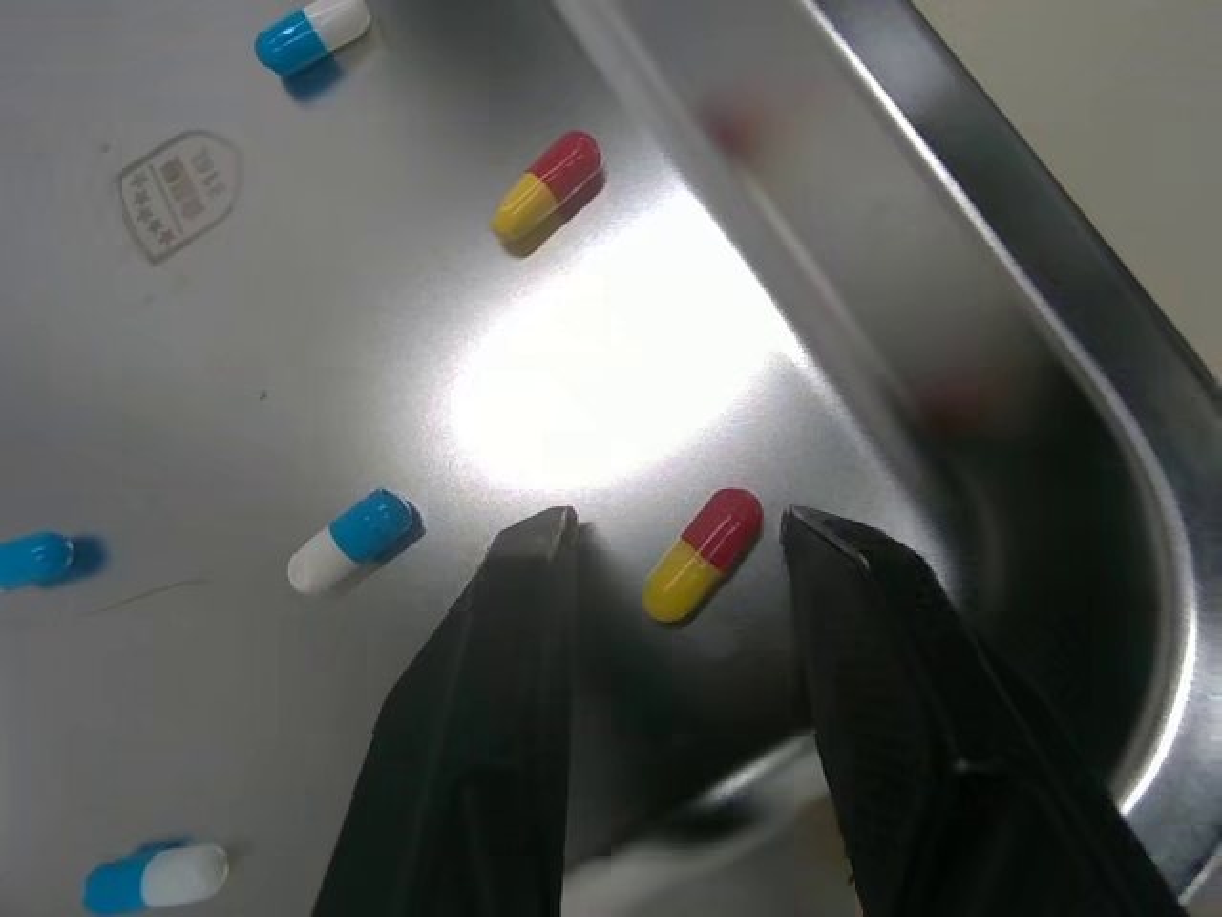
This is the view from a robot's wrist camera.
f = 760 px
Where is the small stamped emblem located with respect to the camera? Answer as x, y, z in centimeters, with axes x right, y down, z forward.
(-7.4, -4.6, 12.7)

